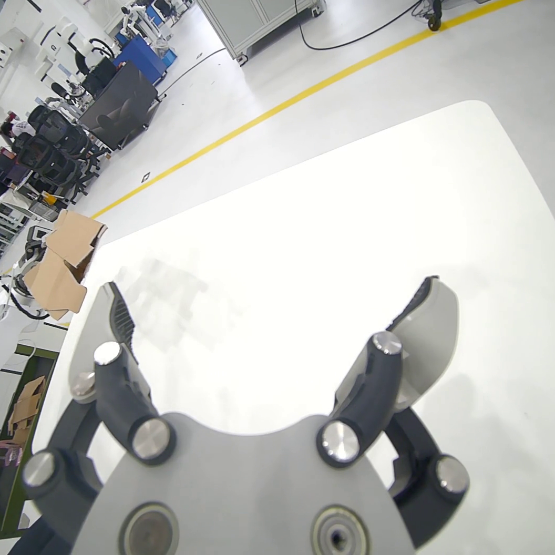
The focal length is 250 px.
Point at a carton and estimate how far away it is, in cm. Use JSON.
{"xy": [55, 280], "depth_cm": 35.9}
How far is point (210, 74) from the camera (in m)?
3.125
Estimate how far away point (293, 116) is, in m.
1.695
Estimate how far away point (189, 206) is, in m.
1.880
